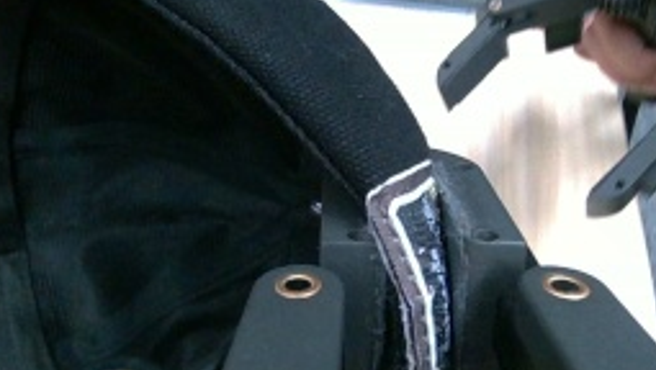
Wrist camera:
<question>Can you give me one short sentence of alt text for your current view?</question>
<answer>A dark gripper holds the edge of a black fabric item above a pale surface.</answer>
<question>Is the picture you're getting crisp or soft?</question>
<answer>Soft and somewhat blurry</answer>
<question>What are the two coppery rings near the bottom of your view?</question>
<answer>Metal-rimmed holes on your gripper</answer>
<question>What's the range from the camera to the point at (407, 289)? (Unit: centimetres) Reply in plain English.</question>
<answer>Its depth is about 8.2 cm.</answer>
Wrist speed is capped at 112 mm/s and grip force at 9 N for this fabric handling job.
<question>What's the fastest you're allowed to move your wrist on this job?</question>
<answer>112 mm/s</answer>
